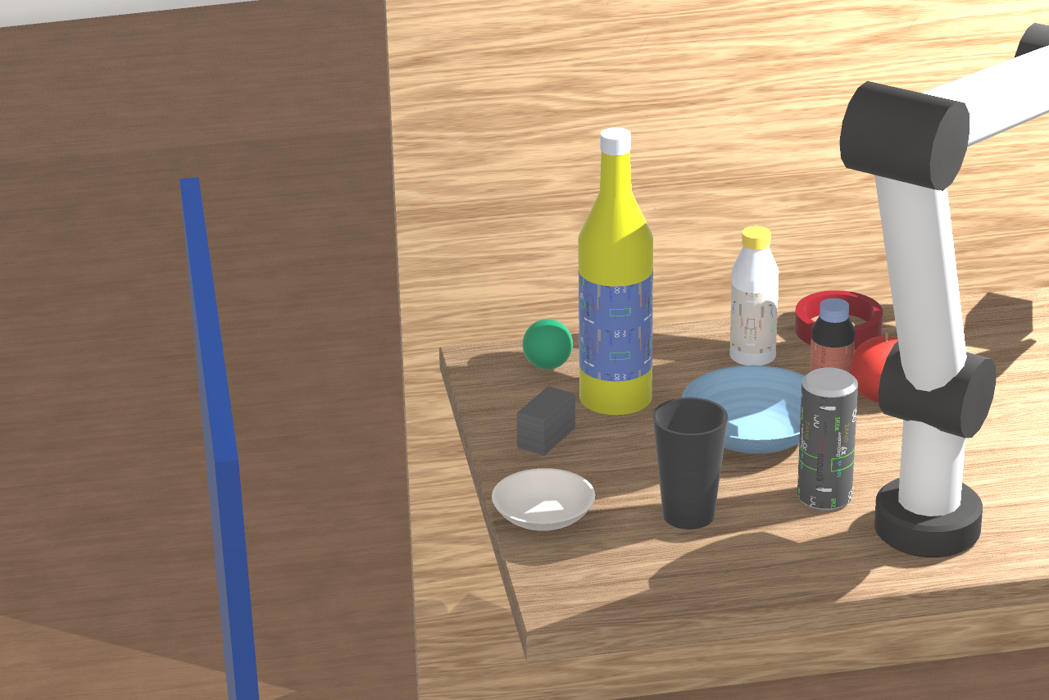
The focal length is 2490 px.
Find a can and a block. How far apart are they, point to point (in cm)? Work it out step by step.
Can: pixel (827, 438), depth ≈ 236.7 cm
Block: pixel (546, 420), depth ≈ 249.4 cm
Offset in the image plane ≈ 26.7 cm
Depth offset = 249.4 - 236.7 = 12.7 cm
Total distance = sqrt(offset in the image plane^2 + depth offset^2) = sqrt(26.7^2 + 12.7^2) = 29.6 cm
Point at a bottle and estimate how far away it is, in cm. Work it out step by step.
Position in the image: (615, 290)
Edge pixels: (615, 127), (615, 414)
Size in pixels = 414 - 127 = 287 px
Real size ≈ 30.7 cm
Depth = focal length * real size / size in pixels = 2490 * 30.7 / 287 = 266.4 cm
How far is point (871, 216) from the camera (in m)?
3.057
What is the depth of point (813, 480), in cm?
239.4
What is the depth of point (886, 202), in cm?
211.6
